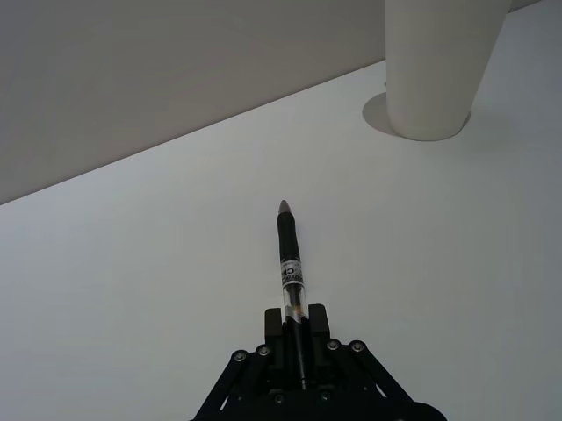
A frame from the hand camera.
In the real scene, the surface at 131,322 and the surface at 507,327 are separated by 8.8 inches, point to point.
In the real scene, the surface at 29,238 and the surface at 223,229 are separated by 6.2 inches, point to point.
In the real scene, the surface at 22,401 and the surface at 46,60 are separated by 9.3 inches, point to point.
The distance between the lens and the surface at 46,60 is 10.5 inches.
